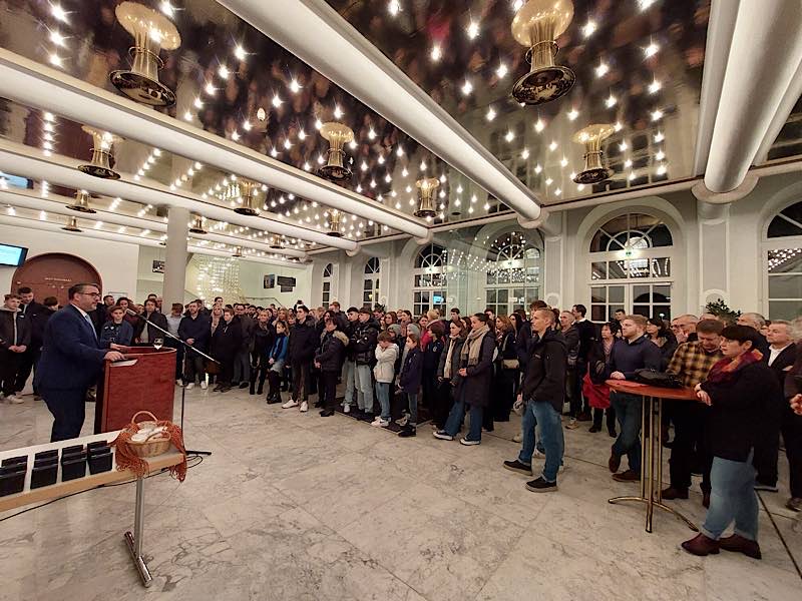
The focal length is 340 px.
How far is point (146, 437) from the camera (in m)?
1.90
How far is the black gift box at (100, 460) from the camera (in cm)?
179.0
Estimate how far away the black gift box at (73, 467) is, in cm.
169.6
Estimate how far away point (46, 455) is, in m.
1.76
